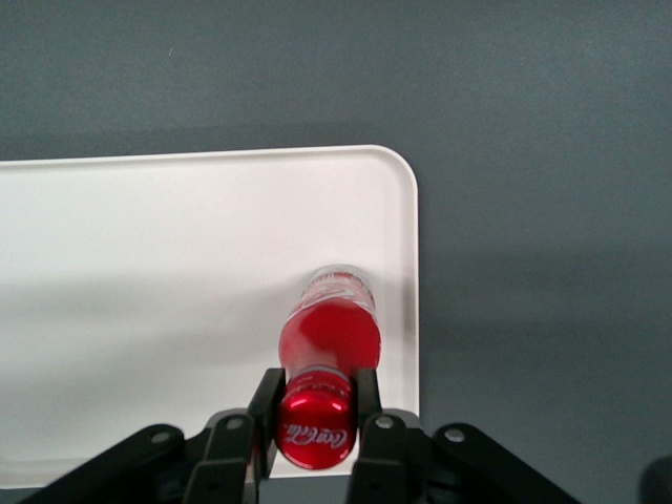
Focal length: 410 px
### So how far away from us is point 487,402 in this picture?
34.1 centimeters

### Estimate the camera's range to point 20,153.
29.7 centimeters

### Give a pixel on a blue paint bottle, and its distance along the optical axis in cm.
not found

